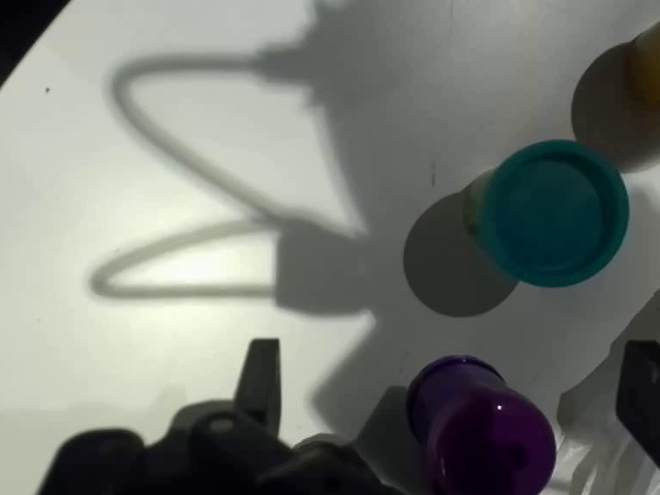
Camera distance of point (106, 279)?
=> 10.5 in
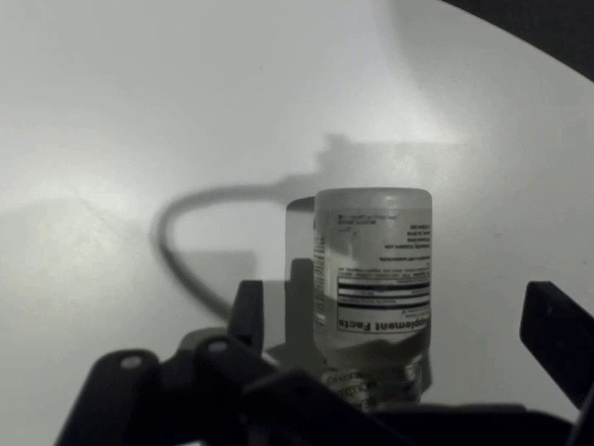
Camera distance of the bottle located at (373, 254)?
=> 6.9 in
